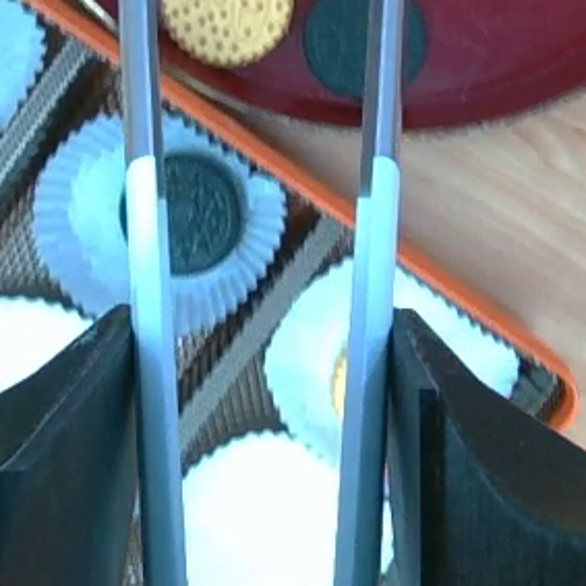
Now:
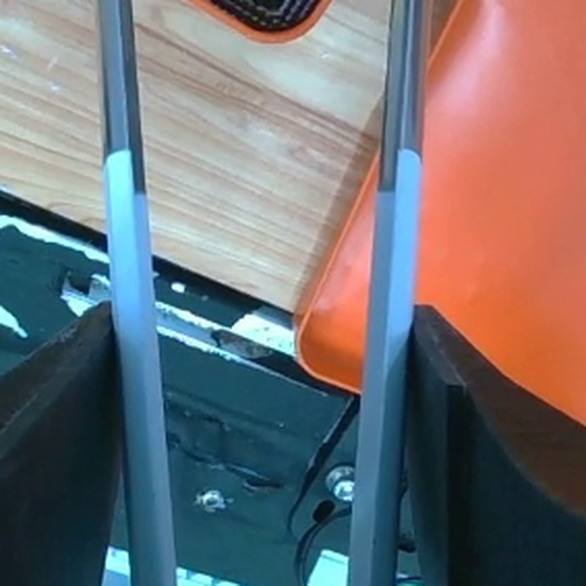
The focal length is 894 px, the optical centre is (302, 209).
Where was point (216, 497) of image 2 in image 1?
out of view
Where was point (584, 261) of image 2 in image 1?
out of view
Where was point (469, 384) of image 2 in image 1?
on the gripper
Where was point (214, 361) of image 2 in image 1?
out of view
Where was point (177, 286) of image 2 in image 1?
out of view
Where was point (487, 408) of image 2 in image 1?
on the gripper
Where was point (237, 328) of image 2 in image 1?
out of view
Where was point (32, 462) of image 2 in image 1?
on the gripper
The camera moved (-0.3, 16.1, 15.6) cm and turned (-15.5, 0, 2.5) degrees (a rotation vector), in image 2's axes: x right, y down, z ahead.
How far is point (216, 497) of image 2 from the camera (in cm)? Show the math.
Same point in image 1: out of view, so can't triangulate
Estimated depth ≈ 33.7 cm
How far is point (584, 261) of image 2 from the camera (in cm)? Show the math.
Same point in image 1: out of view, so can't triangulate
Estimated depth ≈ 30.9 cm
